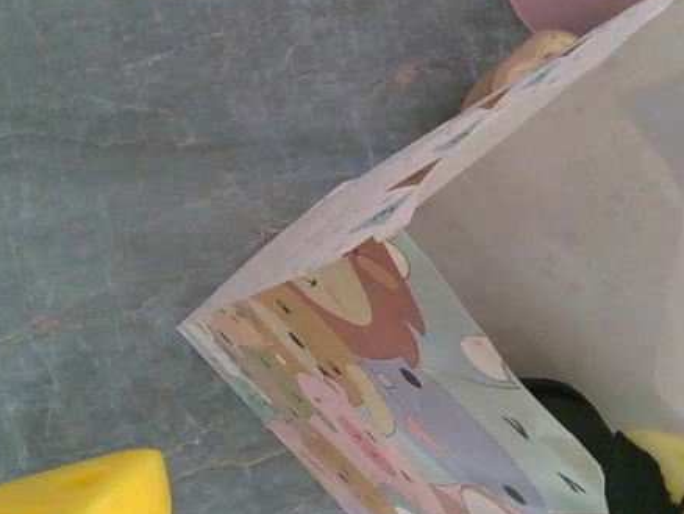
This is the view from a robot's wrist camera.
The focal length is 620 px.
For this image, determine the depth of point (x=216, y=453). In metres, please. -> 0.338 meters
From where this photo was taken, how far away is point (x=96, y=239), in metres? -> 0.332 meters
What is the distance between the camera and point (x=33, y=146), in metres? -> 0.328 meters
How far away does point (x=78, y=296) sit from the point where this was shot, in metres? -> 0.325 meters
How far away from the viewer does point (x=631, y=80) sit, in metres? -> 0.176 meters
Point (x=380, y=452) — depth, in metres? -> 0.200 meters
